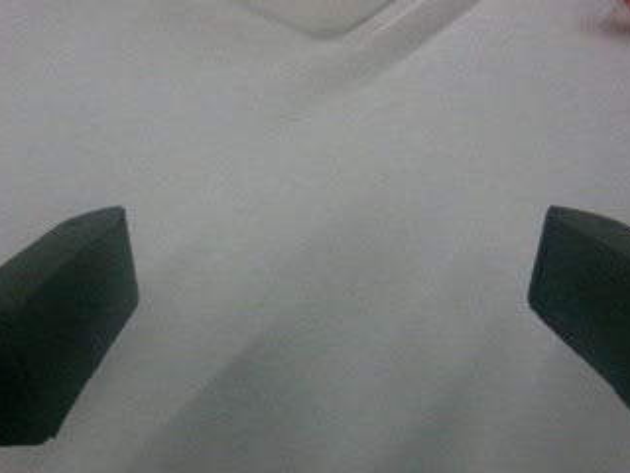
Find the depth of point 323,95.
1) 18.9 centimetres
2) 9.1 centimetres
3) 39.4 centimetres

1

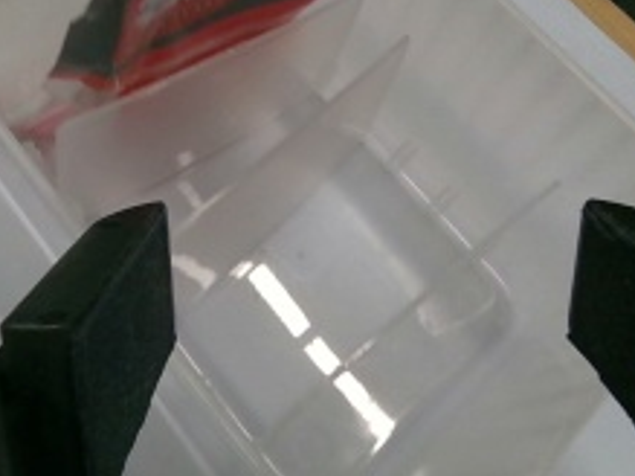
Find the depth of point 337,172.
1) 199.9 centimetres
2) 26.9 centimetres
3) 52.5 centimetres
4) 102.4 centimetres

2

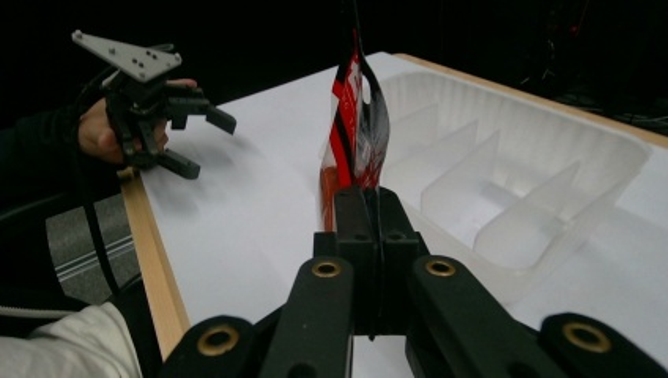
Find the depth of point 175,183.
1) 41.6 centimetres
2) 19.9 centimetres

1

